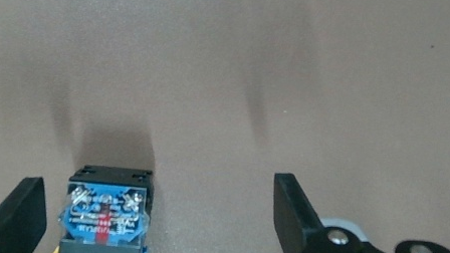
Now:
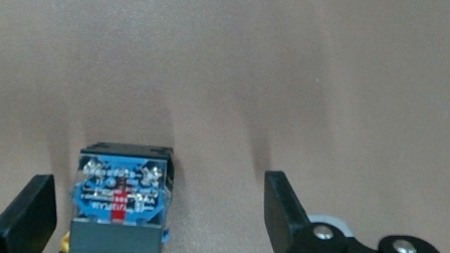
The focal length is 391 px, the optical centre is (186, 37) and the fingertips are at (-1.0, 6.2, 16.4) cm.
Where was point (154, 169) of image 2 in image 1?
[135, 195]
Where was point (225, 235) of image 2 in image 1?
[198, 248]
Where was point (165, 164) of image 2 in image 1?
[144, 191]
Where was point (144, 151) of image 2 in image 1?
[126, 177]
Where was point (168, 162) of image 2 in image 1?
[147, 189]
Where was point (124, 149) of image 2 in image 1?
[108, 175]
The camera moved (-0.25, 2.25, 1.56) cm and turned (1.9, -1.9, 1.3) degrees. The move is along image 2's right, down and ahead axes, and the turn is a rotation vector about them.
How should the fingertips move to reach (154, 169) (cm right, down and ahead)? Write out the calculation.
Same point in image 1: (135, 195)
Lens distortion: small
With the camera's turn undone = (135, 195) rotated by (-1.9, 1.9, -1.3) degrees = (151, 211)
Disparity in y = 211 - 169 = 42 px
Pixels from centre = 211 - 37 = 174 px
Depth = (focal length × move down - pixels from centre × move ahead) / disparity = (391 × 2.25 - 174 × 1.56) / 42 = (879.75 - 271.44) / 42 = 608.31 / 42 = 14.5 cm
Right of the camera = (x - centre x) × depth / focal length = (154 - 186) × 14.5 / 391 = -1.2 cm
Down from the camera = (y - centre y) × depth / focal length = (169 - 37) × 14.5 / 391 = 4.9 cm
Offset = (right, down, depth) - fingertips = (-1.2, 4.9, 14.5) - (-1.0, 6.2, 16.4) = (-0.2, -1.3, -1.9) cm
Between the fingers? maybe
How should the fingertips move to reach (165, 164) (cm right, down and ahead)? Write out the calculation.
Same point in image 1: (144, 191)
Lens distortion: small
With the camera's turn undone = (144, 191) rotated by (-1.9, 1.9, -1.3) degrees = (160, 206)
Disparity in y = 206 - 164 = 42 px
Pixels from centre = 206 - 37 = 169 px
Depth = (focal length × move down - pixels from centre × move ahead) / disparity = (391 × 2.25 - 169 × 1.56) / 42 = (879.75 - 263.64) / 42 = 616.11 / 42 = 14.7 cm
Right of the camera = (x - centre x) × depth / focal length = (165 - 186) × 14.7 / 391 = -0.8 cm
Down from the camera = (y - centre y) × depth / focal length = (164 - 37) × 14.7 / 391 = 4.8 cm
Offset = (right, down, depth) - fingertips = (-0.8, 4.8, 14.7) - (-1.0, 6.2, 16.4) = (0.2, -1.4, -1.7) cm
Between the fingers? maybe
